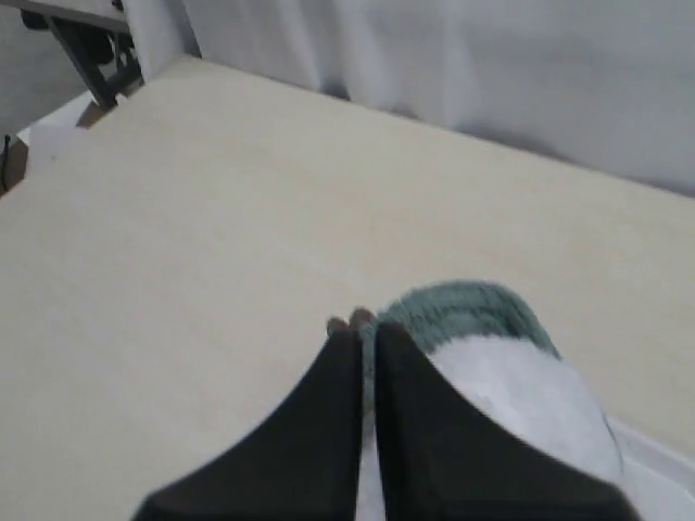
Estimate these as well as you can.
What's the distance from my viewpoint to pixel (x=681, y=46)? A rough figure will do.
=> 430 mm.
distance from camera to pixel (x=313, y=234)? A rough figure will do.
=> 537 mm.
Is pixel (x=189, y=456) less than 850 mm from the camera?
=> Yes.
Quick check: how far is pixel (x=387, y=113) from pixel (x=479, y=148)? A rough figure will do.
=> 127 mm.
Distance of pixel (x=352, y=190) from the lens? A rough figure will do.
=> 570 mm.
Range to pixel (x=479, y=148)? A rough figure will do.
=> 585 mm.
